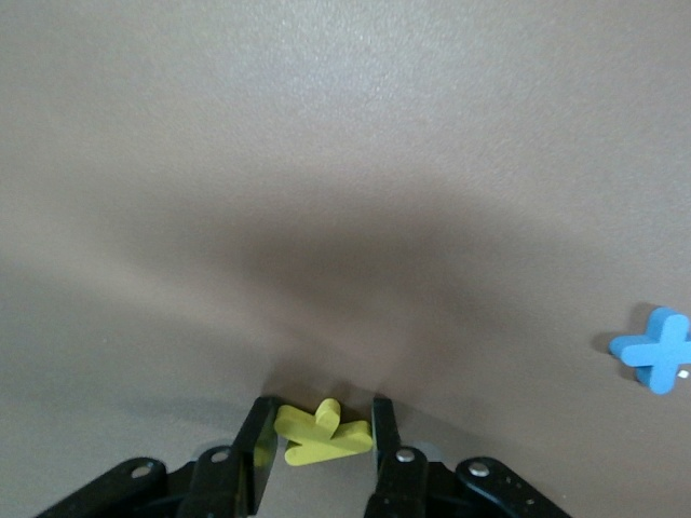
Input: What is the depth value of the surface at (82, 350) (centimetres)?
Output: About 15.2 centimetres.
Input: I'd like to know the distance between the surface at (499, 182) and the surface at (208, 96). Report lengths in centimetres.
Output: About 9.5 centimetres.
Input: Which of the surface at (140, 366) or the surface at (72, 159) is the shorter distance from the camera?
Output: The surface at (72, 159).
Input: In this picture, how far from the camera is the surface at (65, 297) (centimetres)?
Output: About 14.6 centimetres.
